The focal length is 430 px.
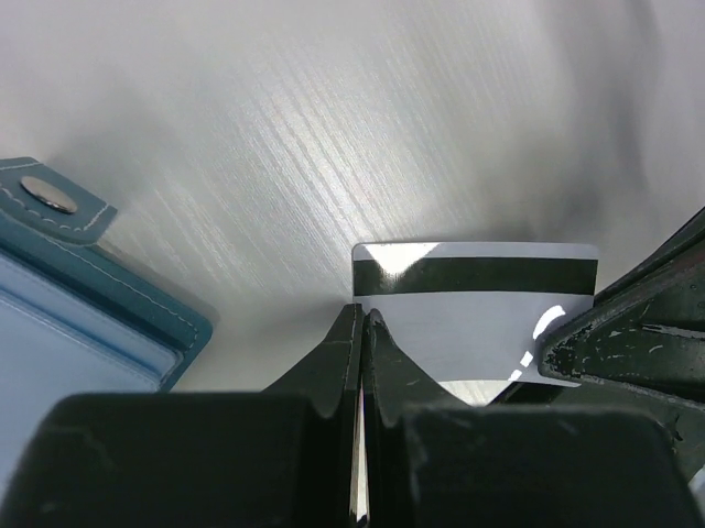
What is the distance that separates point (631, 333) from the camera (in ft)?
0.469

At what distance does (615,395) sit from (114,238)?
0.718ft

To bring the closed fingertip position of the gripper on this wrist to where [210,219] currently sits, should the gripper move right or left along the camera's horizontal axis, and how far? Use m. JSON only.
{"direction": "left", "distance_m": 0.045}

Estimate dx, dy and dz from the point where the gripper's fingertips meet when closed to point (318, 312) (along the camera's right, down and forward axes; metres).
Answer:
(-0.014, -0.003, -0.002)

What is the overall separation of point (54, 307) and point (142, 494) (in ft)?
0.334

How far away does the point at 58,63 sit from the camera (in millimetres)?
108

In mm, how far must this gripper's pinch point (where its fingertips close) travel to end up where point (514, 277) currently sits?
59

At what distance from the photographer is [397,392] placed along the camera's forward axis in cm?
7.8

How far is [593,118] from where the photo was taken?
0.182m

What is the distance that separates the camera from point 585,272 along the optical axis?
0.524 feet

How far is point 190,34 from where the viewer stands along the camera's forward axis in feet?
0.389

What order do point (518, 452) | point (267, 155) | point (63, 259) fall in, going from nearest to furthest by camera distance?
point (518, 452) < point (63, 259) < point (267, 155)

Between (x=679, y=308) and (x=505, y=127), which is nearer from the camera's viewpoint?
(x=679, y=308)

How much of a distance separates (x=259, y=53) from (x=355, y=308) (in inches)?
3.31

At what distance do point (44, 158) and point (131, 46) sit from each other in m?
0.037

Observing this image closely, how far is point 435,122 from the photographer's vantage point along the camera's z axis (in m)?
0.153

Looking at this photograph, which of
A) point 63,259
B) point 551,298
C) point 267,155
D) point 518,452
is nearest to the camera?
point 518,452

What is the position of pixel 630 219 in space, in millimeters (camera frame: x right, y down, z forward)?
(128, -21, 201)

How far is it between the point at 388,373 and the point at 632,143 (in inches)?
6.94

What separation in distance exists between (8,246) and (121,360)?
1.55 inches

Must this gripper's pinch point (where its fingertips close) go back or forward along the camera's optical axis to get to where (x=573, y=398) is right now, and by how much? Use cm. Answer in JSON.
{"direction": "forward", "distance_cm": 4.6}

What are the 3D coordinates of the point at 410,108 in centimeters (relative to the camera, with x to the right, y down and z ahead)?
(1.8, -5.4, 14.8)

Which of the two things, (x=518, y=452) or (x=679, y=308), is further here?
(x=679, y=308)

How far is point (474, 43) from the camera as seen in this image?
6.05 inches

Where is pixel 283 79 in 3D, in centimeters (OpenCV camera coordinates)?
(-2.3, -5.6, 13.0)

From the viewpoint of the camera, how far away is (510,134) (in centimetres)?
16.6

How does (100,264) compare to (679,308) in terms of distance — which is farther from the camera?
(679,308)
